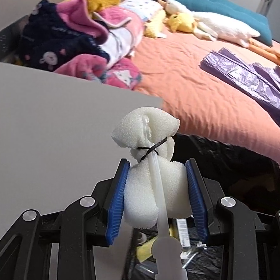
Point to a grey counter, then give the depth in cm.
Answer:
(15, 142), 25.2 cm

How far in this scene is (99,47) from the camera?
463mm

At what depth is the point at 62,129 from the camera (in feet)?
0.908

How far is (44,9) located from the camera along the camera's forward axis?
0.391 meters

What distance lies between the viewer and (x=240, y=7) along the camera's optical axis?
1405 millimetres

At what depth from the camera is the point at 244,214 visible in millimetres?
66

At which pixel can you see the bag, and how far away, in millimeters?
[268, 88], 116 millimeters

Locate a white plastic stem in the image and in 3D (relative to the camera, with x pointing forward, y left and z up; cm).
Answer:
[165,237], at (9.7, -1.3, -5.4)

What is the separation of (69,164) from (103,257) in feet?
0.416

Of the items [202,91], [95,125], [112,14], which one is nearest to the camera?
[95,125]

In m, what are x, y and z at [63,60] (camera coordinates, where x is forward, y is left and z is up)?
(0.448, 0.204, 0.202)

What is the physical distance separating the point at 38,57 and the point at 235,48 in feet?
4.240

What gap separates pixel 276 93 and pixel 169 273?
142 mm

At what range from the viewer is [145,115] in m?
0.120

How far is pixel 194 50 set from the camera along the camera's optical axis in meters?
1.037

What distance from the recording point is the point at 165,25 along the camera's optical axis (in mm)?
1196

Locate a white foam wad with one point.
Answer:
[149, 161]

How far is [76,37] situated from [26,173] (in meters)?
0.371

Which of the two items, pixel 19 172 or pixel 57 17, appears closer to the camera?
pixel 19 172

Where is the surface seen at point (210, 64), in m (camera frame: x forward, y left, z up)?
(0.121, -0.048, 0.052)
